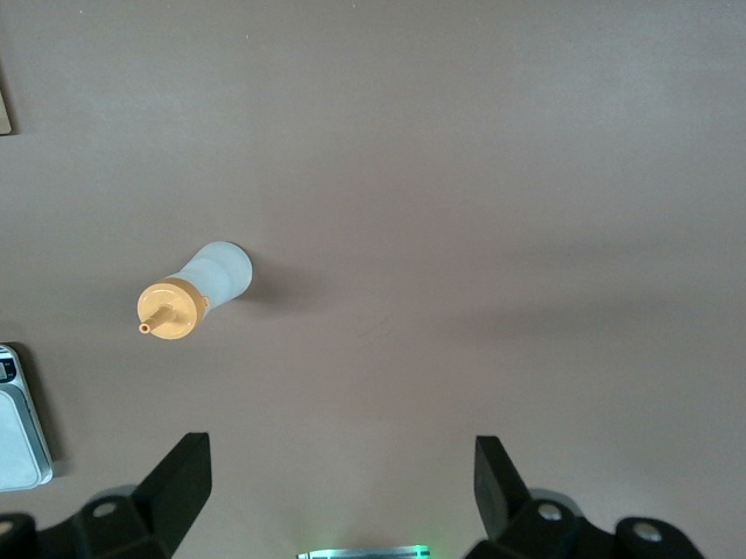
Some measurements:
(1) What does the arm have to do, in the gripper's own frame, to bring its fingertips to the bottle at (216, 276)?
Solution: left 146 mm, up 31 mm, forward 293 mm
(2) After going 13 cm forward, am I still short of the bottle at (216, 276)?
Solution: yes
